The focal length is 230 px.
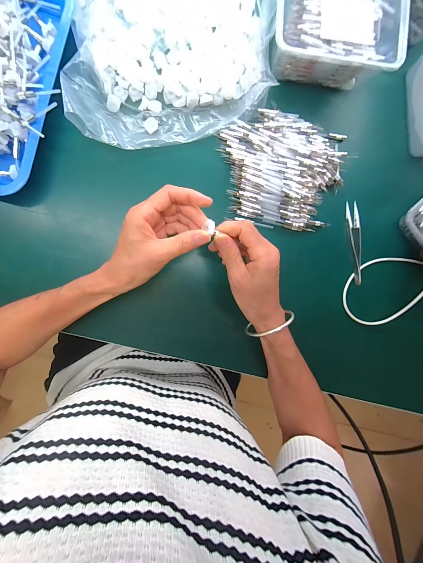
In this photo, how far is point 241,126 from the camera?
323 mm

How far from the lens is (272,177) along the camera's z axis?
12.72 inches

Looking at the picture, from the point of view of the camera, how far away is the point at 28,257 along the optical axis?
292 millimetres

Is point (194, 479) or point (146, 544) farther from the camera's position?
point (194, 479)

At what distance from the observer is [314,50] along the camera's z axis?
287mm

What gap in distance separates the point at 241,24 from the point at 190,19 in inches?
2.91

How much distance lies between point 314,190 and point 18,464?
44.4cm

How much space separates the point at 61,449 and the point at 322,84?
0.55 metres

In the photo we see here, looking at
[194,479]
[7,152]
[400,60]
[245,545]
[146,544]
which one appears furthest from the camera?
[400,60]

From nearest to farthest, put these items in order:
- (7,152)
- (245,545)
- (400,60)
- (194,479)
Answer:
(245,545)
(194,479)
(7,152)
(400,60)

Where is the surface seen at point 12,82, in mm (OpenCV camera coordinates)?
(-241, -242, 247)

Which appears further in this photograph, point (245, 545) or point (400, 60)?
point (400, 60)

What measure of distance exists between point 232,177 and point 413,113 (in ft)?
1.00

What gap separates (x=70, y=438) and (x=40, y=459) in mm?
24

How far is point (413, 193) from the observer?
0.37m

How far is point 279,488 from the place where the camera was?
0.794ft

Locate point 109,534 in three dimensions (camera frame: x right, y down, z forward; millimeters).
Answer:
(-70, 169, 160)

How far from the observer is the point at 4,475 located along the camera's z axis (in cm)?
17.5

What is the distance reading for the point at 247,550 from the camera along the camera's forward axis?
0.592 feet

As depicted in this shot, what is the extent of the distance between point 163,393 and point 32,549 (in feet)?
0.51

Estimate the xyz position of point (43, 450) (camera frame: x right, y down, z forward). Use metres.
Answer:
(-0.148, 0.145, 0.197)

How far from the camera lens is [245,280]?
0.25 metres

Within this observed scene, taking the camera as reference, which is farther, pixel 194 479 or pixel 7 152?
pixel 7 152
